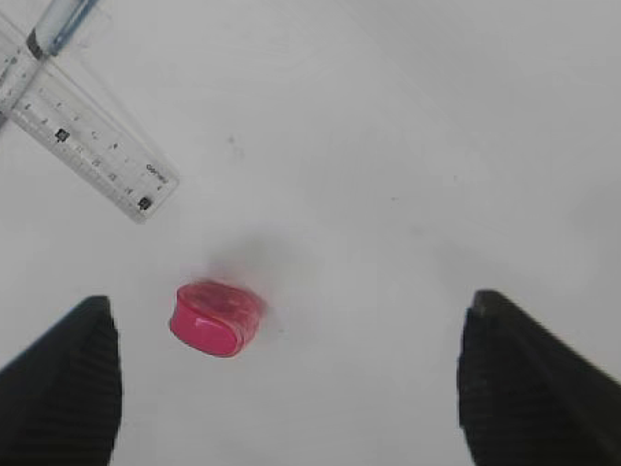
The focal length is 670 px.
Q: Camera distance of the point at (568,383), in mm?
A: 89
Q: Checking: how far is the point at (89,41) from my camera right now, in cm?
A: 30.7
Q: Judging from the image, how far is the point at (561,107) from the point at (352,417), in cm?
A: 17.7
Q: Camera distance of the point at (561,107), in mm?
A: 293
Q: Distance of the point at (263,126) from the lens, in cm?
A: 30.9
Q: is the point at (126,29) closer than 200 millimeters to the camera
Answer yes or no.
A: no
